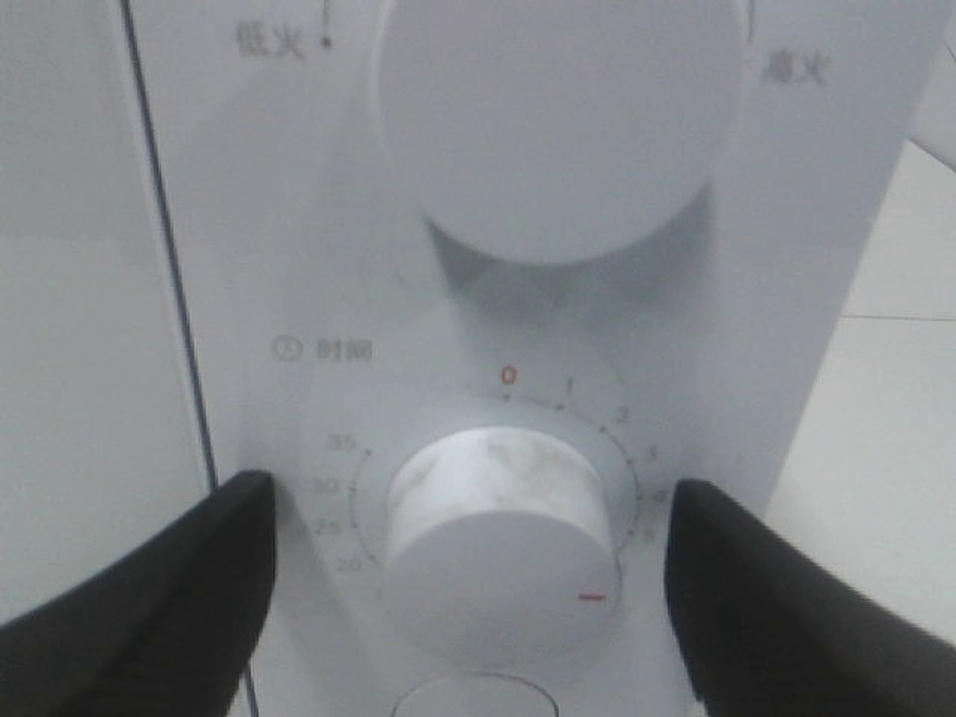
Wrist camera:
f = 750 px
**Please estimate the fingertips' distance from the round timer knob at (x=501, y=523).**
1.8 centimeters

